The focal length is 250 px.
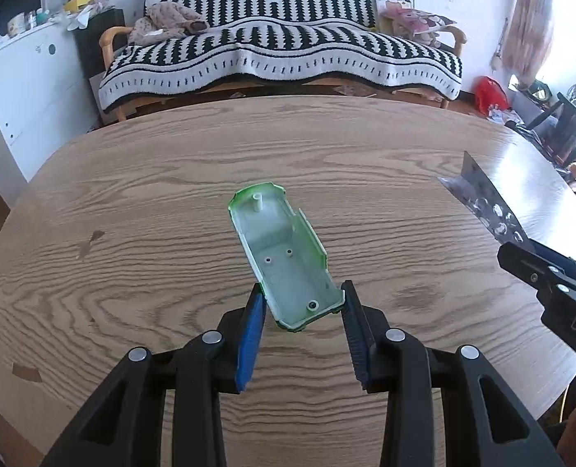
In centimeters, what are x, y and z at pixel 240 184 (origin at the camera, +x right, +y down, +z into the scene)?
(-5.0, -5.1, 26.0)

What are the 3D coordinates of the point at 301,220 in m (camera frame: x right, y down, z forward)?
(0.007, -0.007, 0.130)

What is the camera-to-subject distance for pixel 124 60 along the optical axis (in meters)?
0.688

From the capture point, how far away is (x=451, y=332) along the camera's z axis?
163mm

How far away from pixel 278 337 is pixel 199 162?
0.728ft

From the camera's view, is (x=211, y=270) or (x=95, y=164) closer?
(x=211, y=270)

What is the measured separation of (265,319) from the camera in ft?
0.579

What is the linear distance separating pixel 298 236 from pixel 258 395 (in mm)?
111

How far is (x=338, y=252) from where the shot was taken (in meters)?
0.211

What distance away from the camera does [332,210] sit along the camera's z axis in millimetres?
239

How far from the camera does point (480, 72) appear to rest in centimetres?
141.2

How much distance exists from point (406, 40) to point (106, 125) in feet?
6.033

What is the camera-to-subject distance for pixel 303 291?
0.114m

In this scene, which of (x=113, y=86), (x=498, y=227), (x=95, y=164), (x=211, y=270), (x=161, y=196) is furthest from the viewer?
(x=113, y=86)

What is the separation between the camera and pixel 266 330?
0.562ft

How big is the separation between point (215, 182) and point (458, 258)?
0.263m

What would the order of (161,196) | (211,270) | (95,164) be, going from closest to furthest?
(211,270), (161,196), (95,164)

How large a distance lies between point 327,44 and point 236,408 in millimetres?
1059

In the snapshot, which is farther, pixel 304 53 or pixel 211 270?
pixel 304 53

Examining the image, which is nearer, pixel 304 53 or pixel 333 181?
pixel 333 181

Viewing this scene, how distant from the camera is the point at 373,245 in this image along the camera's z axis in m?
0.215

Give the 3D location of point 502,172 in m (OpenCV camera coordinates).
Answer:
(0.355, -0.099, 0.298)

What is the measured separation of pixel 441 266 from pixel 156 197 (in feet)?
0.979
